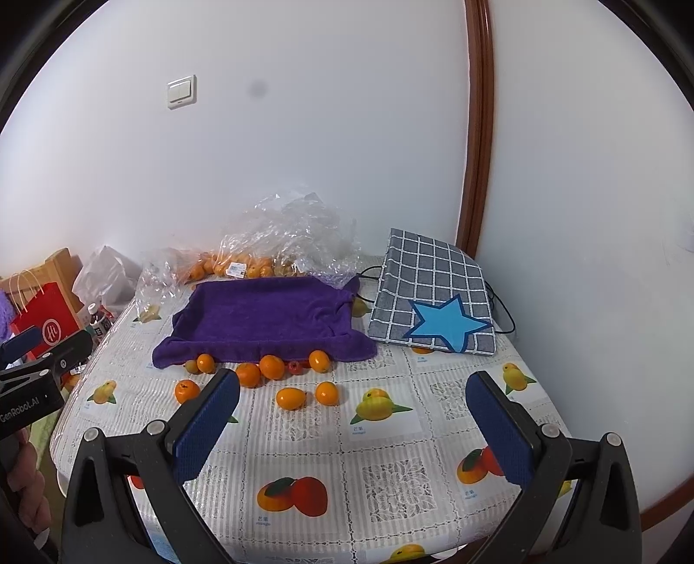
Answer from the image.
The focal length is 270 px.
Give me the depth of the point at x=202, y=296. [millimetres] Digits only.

536

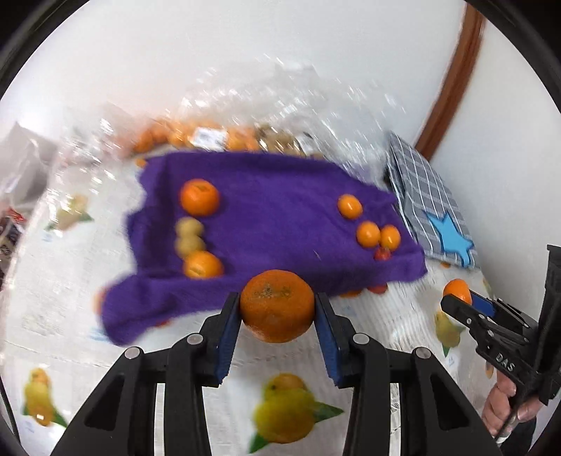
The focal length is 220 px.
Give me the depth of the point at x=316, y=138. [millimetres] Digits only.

345

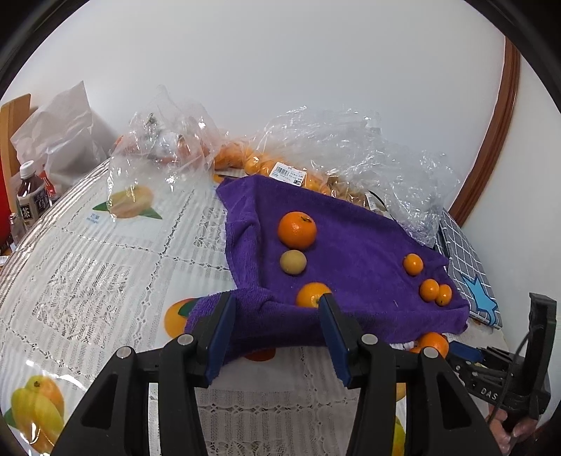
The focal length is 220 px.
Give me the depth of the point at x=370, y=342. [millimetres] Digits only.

72

